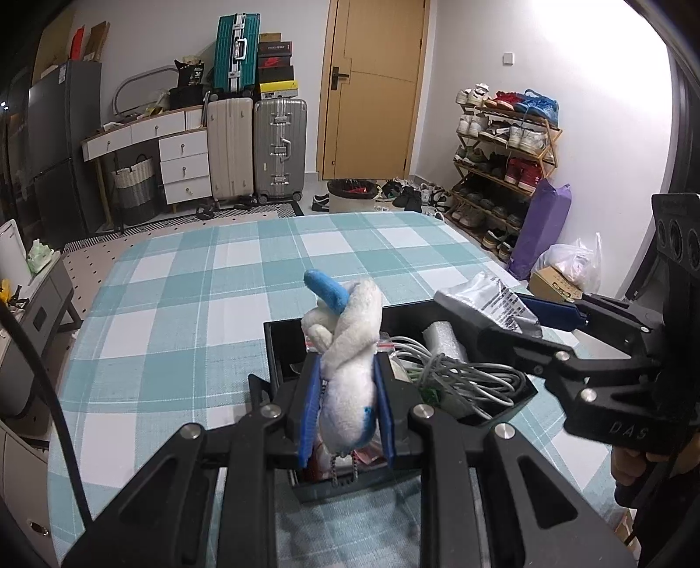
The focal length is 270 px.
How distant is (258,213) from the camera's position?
1.62m

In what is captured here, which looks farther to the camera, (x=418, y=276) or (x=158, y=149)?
(x=158, y=149)

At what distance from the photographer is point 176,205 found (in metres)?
1.58

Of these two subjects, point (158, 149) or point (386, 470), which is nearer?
point (386, 470)

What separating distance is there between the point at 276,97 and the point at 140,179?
1070 millimetres

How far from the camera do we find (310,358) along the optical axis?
113 millimetres

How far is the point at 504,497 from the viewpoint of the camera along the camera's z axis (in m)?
0.04

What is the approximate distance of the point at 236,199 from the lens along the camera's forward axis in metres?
1.69

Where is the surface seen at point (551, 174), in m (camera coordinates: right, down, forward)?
(1.141, -0.654, 1.086)

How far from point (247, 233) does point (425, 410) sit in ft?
1.48

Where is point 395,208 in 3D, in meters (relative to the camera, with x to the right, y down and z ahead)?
(0.333, -0.583, 1.829)

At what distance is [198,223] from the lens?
1.47 m

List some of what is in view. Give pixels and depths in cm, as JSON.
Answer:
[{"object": "black open box", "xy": [280, 344], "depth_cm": 20.2}, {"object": "table stand suitcases", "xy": [232, 149], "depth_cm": 144.3}, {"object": "white plush toy", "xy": [350, 349], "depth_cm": 11.4}, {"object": "white roll", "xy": [442, 344], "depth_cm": 21.2}, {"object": "teal-and-white checked tablecloth", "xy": [197, 296], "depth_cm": 30.8}, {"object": "wooden door", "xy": [372, 88], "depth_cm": 183.7}]

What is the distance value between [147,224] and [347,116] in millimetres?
1811

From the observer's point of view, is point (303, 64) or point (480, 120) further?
point (303, 64)

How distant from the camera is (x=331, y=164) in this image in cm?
221.4

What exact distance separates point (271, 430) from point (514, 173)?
1601mm

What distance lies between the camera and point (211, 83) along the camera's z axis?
46.39 inches
